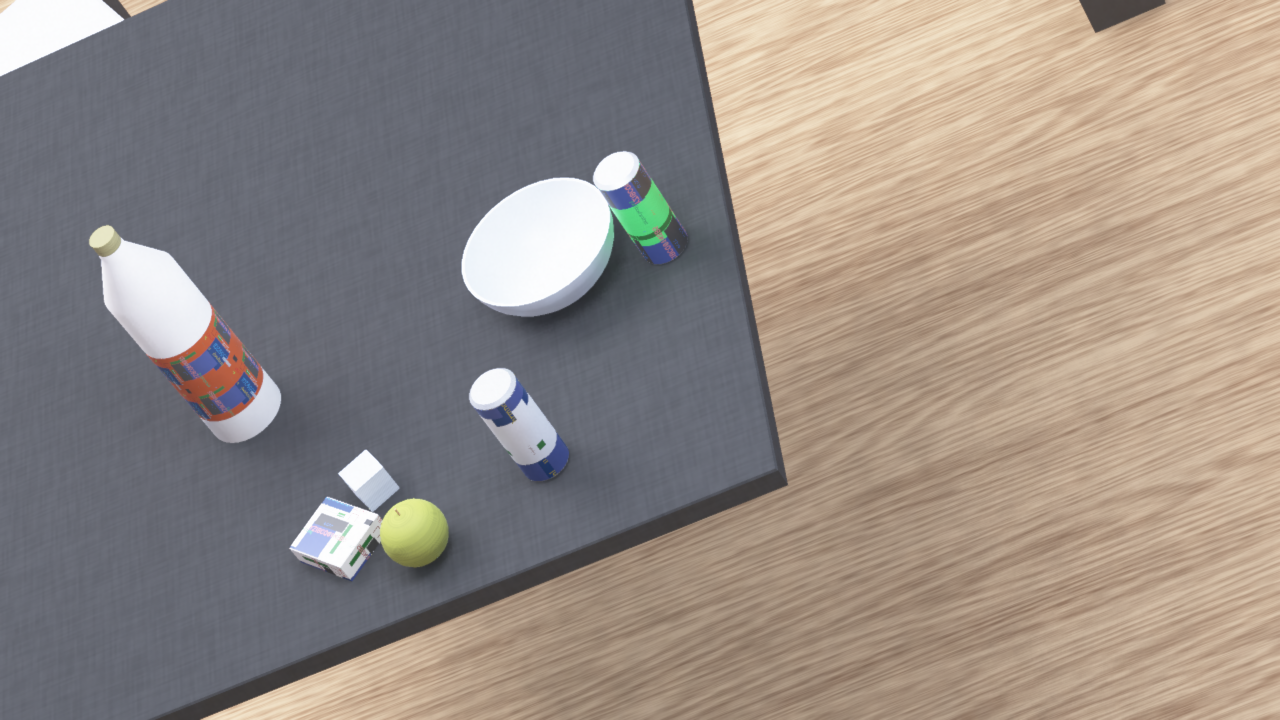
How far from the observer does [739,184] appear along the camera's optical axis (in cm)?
512.2

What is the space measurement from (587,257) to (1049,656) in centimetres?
84.4

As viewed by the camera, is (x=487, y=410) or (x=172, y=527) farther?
(x=172, y=527)

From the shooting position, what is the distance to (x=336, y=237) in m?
4.14

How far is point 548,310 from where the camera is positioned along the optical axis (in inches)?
151.91

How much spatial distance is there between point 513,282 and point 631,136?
0.23 m

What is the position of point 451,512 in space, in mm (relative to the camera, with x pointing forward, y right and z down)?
(3783, -198, 160)

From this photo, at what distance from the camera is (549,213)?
3.97 metres

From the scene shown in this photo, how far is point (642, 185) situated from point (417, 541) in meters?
0.45

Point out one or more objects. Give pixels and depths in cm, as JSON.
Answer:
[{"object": "can", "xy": [640, 208], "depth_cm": 381.2}, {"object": "bowl", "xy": [540, 248], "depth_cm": 396.9}]

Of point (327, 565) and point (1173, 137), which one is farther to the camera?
point (1173, 137)

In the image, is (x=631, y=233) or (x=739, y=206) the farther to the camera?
(x=739, y=206)

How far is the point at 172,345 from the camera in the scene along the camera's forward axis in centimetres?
387.7

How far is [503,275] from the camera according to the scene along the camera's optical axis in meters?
3.95

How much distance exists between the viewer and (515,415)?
144.71 inches

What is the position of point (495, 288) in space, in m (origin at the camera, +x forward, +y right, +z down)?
(3.937, -0.158, -0.078)

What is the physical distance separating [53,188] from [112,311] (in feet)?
2.05

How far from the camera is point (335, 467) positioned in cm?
390.3
